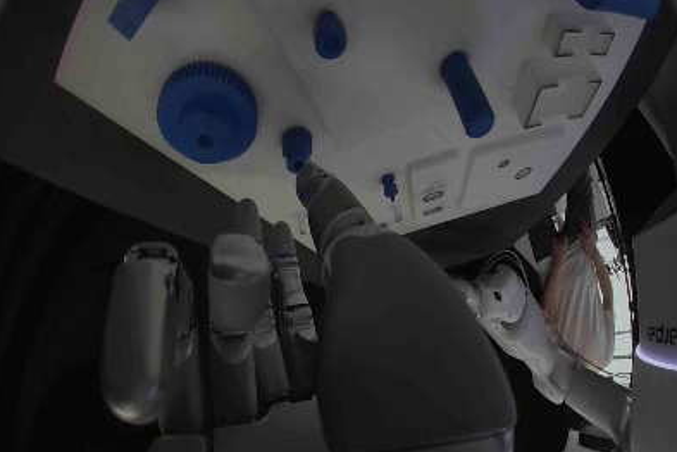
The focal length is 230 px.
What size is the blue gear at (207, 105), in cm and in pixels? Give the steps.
Real size ≈ 5.1 cm
Opposite edges: (207, 61), (207, 163)
Apparent size = 163 - 61 = 102 px
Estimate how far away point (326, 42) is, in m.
0.07
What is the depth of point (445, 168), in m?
0.20
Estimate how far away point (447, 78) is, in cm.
10.0
